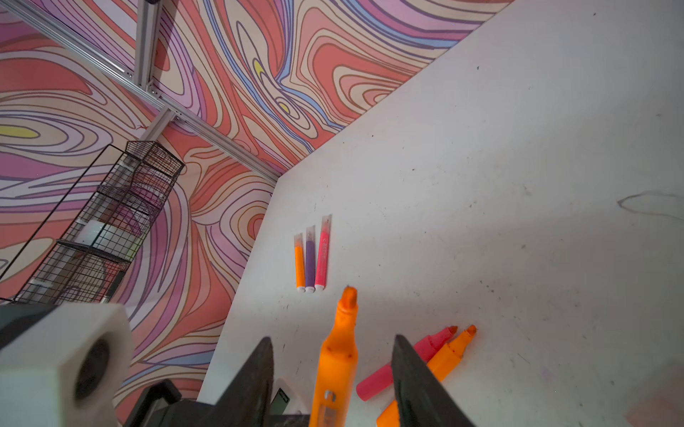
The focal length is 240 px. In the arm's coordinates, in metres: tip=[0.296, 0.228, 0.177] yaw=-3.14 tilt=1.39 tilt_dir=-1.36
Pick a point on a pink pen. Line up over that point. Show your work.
Pink pen: pixel (426, 347)
Where the gripper would land: (325, 349)
Gap right in the picture: about -0.034 m, ignoring height (the point only appears right of the landing spot because of the viewpoint)
Gap up in the picture: about 0.043 m
Picture right, in the arm's axes = (cos(yaw), sin(yaw)) = (cos(-3.14), sin(-3.14)) = (-1.000, -0.002)
Picture up, in the arm's axes = (-sin(yaw), cos(yaw)) = (0.002, -1.000)
Move = gap right * picture right + gap up * picture up = -0.034 * (-1.000, -0.002) + 0.043 * (0.002, -1.000) = (0.034, -0.043) m
New position = tip + move = (0.296, 0.228) + (0.034, -0.043) = (0.330, 0.185) m
Length of the move = sqrt(0.034^2 + (-0.043)^2) = 0.055 m
Already lined up (within 0.02 m)? 0.055 >= 0.02, so no
